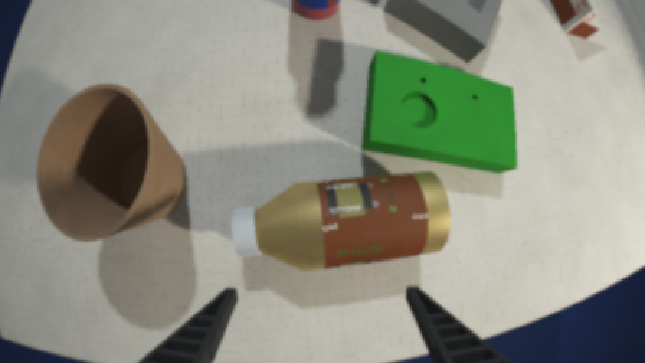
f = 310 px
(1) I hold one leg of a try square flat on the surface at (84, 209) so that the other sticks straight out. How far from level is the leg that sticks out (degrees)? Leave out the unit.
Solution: 9
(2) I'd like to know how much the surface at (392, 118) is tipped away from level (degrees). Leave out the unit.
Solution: 0
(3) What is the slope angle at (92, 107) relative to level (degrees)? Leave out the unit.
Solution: 81
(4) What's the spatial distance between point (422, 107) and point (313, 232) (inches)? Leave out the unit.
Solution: 5
